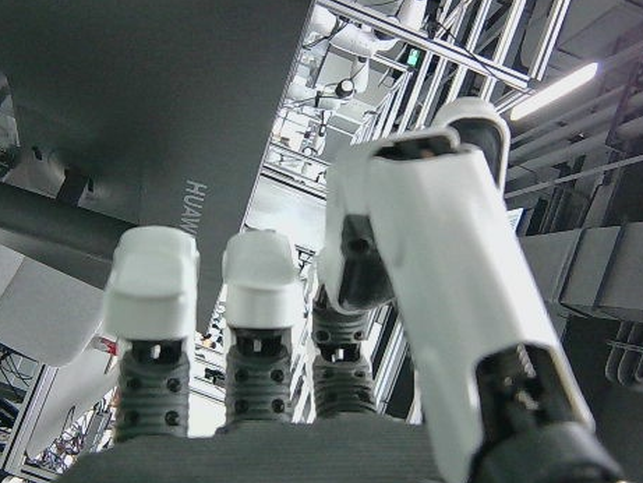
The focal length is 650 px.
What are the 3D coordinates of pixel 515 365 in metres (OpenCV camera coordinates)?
(0.027, 0.017, 0.091)

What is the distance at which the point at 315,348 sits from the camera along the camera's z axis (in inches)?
7.82

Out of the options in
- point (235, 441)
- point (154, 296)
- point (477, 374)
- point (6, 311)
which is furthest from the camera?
point (6, 311)

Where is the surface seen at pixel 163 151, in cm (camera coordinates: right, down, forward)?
(-13.4, -7.7, 54.7)

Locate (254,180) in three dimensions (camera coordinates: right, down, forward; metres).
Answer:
(-0.057, -0.052, 0.553)

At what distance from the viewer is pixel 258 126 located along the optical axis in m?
0.500

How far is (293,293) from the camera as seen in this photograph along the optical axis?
0.623 ft

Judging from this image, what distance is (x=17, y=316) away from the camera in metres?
1.556

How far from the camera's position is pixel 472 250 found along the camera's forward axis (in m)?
0.098

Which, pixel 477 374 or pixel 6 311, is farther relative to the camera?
pixel 6 311

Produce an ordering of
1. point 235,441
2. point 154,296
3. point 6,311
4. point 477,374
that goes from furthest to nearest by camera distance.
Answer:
point 6,311 > point 154,296 > point 235,441 > point 477,374

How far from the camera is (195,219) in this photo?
0.609 m

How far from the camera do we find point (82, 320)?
1.621 metres

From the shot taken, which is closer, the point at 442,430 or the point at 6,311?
the point at 442,430

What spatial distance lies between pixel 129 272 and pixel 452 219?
0.326 ft

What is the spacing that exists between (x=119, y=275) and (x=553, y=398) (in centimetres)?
11.8

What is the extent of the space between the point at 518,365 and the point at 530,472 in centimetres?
1.5

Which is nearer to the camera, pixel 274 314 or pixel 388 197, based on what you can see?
pixel 388 197

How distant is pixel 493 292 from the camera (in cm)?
9.5

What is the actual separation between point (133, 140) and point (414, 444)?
486 millimetres

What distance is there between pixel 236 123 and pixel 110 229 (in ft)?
0.506

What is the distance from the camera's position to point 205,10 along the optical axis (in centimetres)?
43.2

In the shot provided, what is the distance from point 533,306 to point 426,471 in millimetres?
30
